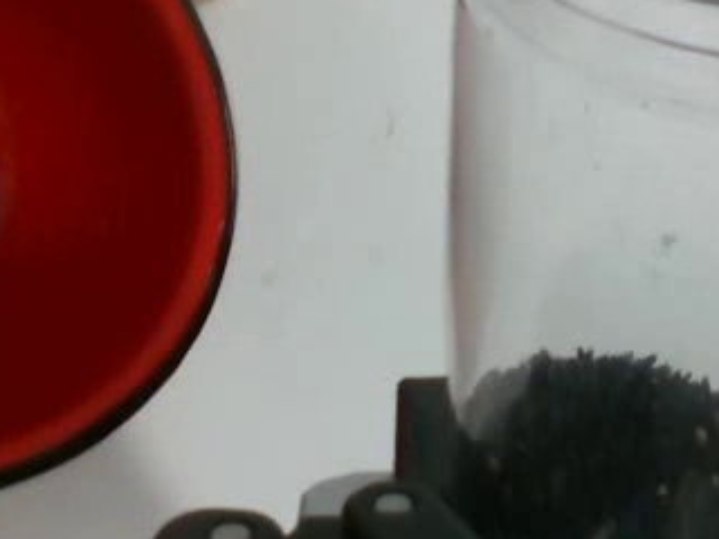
pixel (421,412) distance from viewpoint: 17.4 cm
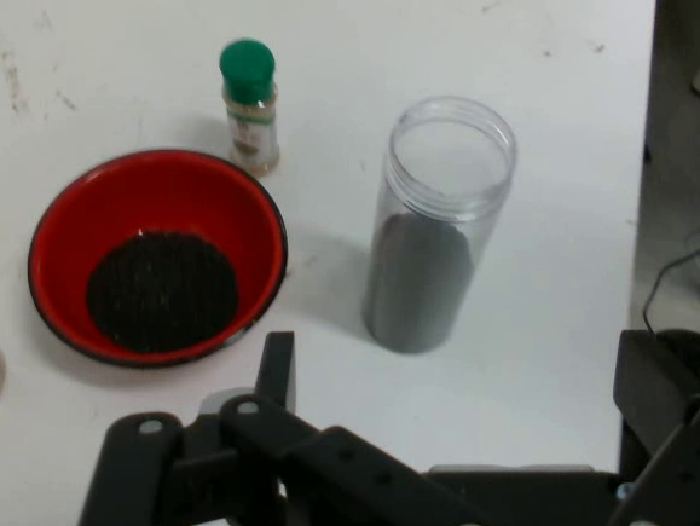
the bowl seen at (162,271) distance from viewpoint: 50.0 cm
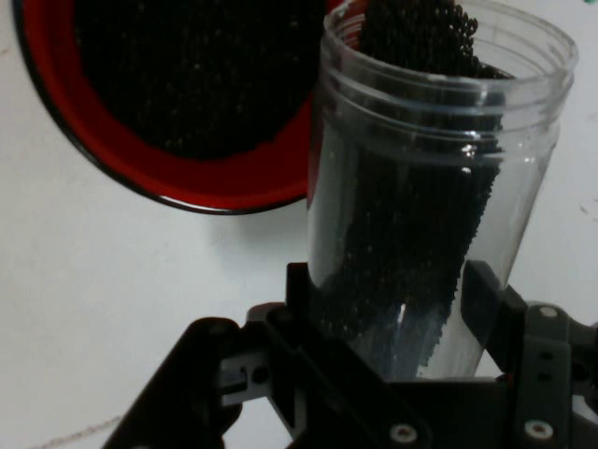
pixel (79,175) distance from viewpoint: 28.4 cm
